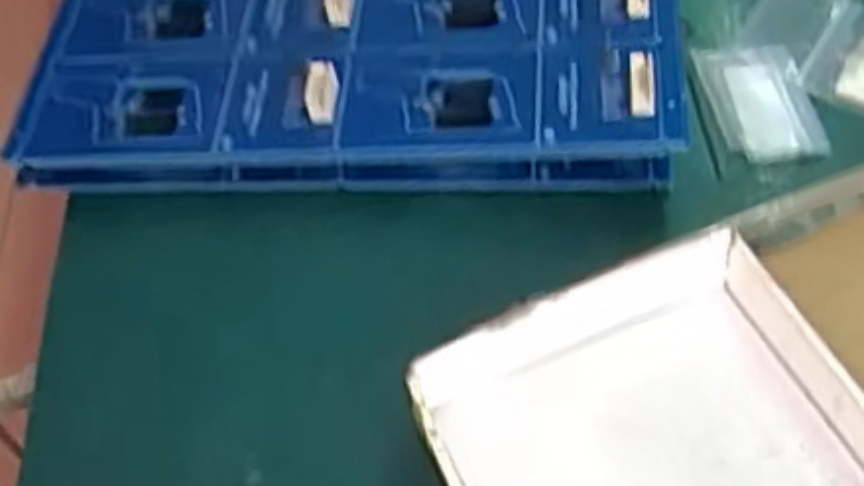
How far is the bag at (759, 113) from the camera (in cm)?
34.7
